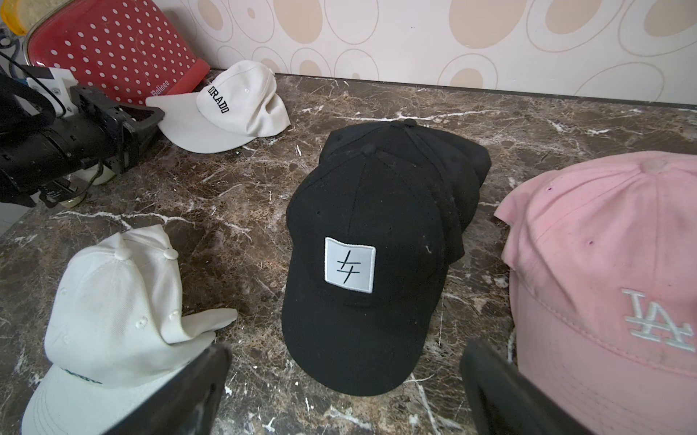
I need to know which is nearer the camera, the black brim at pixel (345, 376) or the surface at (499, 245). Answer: black brim at pixel (345, 376)
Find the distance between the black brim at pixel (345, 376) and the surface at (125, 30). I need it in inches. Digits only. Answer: 25.1
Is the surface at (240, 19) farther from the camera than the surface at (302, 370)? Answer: yes
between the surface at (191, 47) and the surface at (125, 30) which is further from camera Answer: surface at (191, 47)
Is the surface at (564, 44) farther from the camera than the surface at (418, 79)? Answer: no
